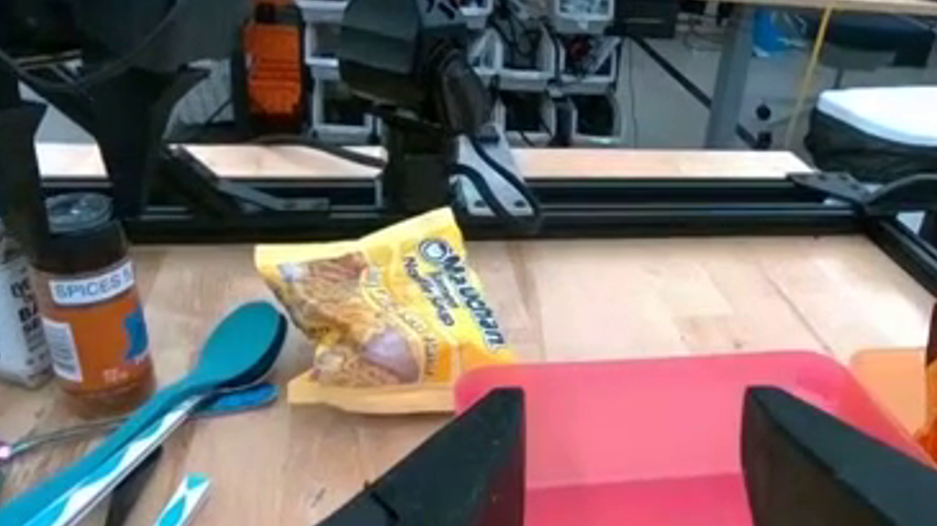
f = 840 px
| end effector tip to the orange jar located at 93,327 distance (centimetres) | 36.2 |
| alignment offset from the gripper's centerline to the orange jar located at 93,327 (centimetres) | 22.7 to the left; 10.3 down |
